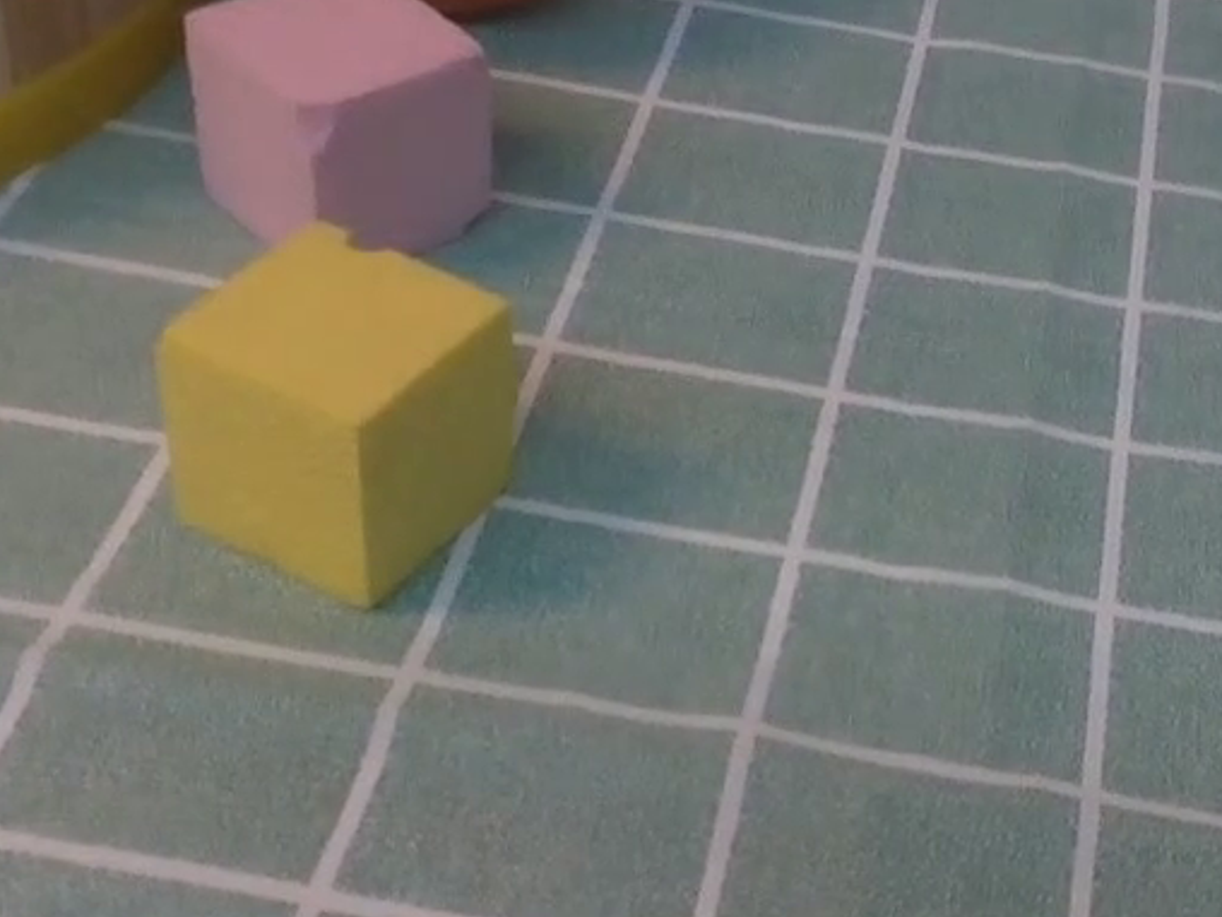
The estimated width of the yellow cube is 55 mm.
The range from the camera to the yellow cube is 299 mm.
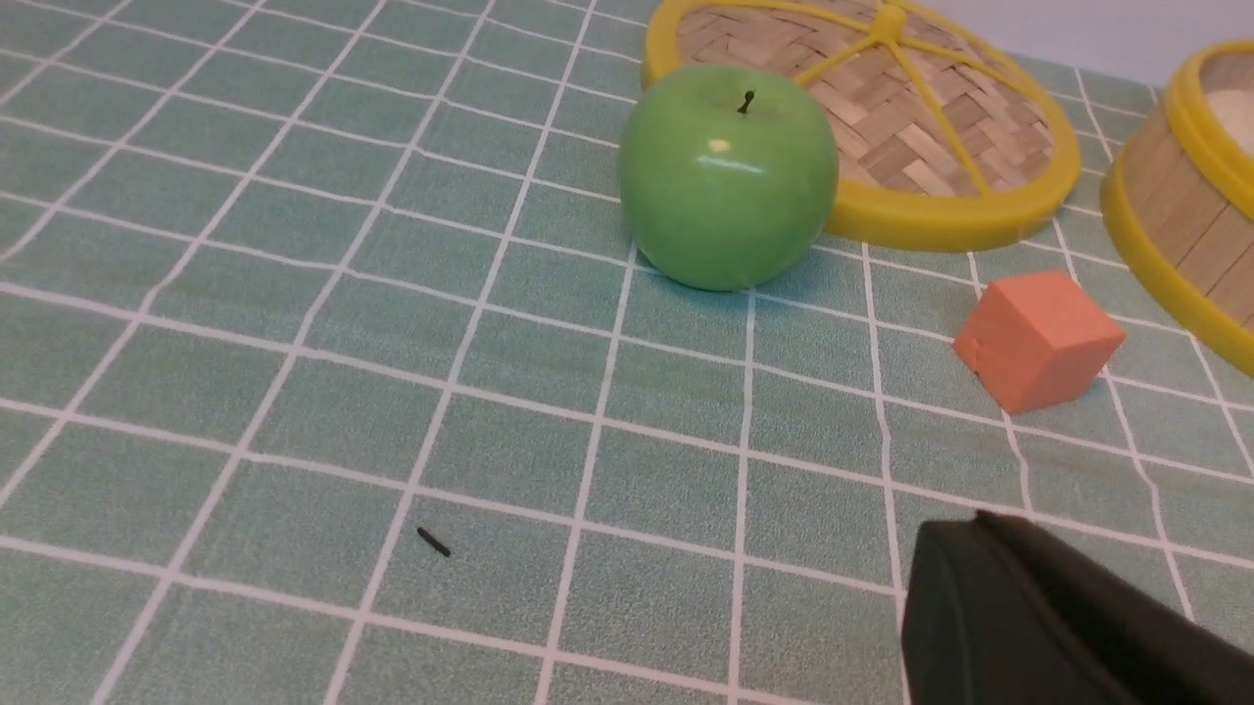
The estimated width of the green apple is 73 mm.
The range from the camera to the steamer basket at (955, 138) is 392 mm.
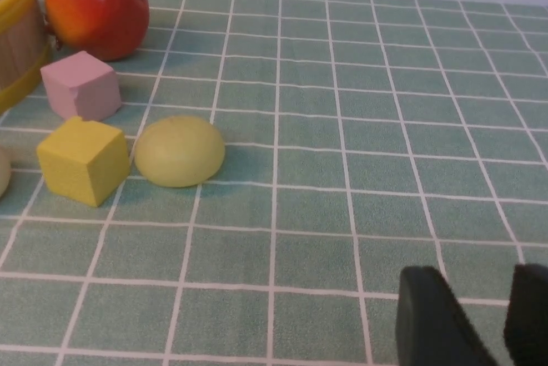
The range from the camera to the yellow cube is 287 mm.
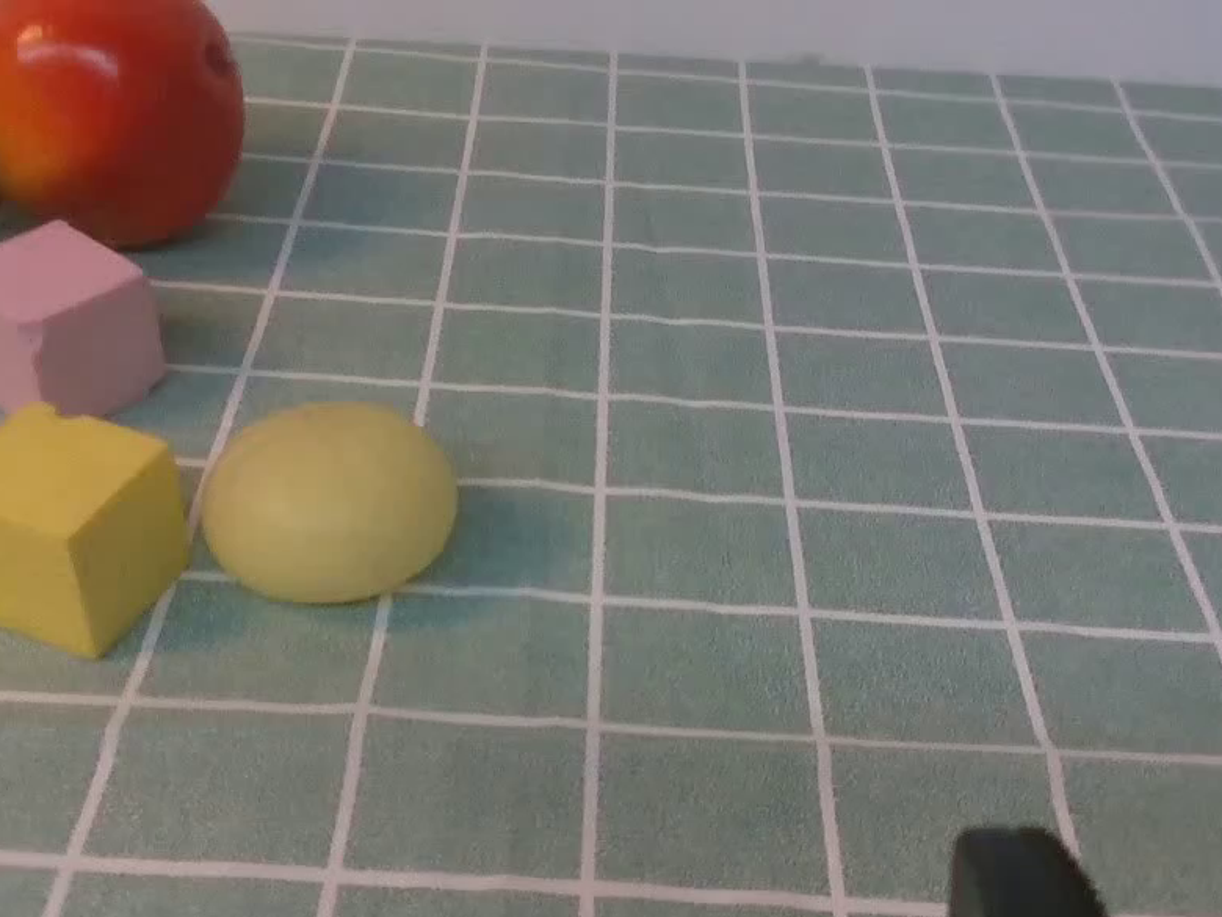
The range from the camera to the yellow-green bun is 301 mm.
